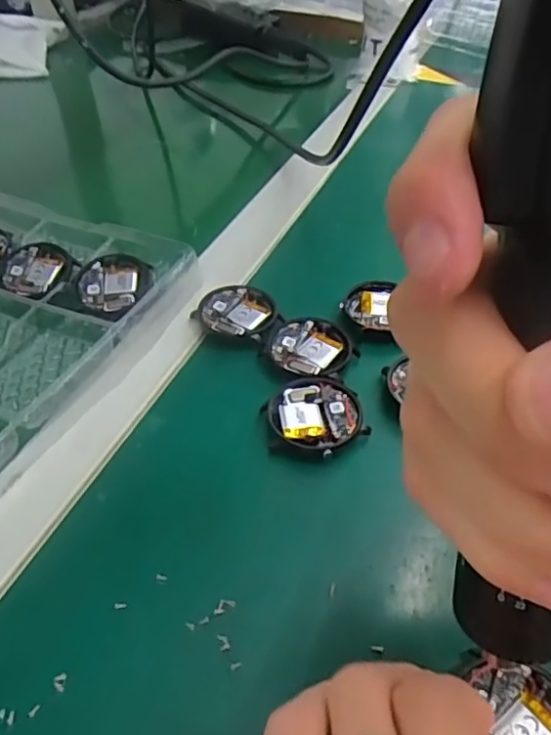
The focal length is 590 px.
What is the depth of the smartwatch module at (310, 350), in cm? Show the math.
Endpoints: (263, 350), (355, 349)
Real span ≈ 5.0 cm
Span in pixels = sqrt((355 - 263)^2 + (350 - 349)^2) = 92 px
Depth = focal length * real span / span in pixels = 590 * 5.0 / 92 = 32.1 cm
